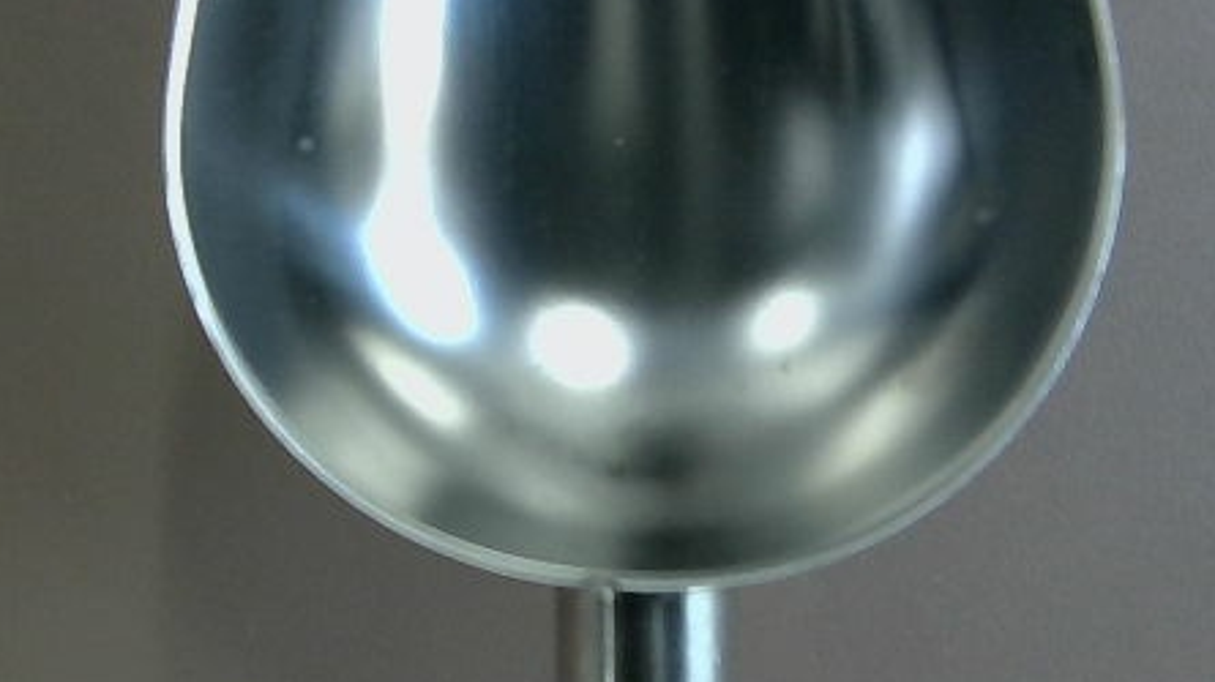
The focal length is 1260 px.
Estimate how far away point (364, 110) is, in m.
0.147
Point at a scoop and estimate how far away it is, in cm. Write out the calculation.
Pixel: (648, 154)
Edge pixels: (206, 324), (1079, 324)
Apparent size = 1079 - 206 = 873 px
Actual size ~ 9.8 cm
Depth = focal length * actual size / apparent size = 1260 * 9.8 / 873 = 14.1 cm
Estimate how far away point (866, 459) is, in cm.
13.8
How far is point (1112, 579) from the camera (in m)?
0.233
